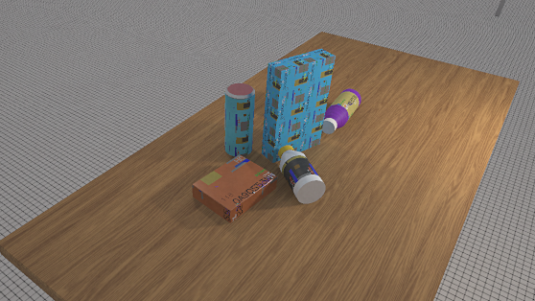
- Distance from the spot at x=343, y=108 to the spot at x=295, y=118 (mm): 159
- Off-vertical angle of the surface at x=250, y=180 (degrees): 90
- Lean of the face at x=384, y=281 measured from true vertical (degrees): 90
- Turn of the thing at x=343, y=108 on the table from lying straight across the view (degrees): 62
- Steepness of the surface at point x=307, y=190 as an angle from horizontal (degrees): 89
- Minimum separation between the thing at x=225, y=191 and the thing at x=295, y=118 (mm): 50
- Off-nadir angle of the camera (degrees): 54
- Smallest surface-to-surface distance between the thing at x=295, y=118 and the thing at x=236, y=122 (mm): 19
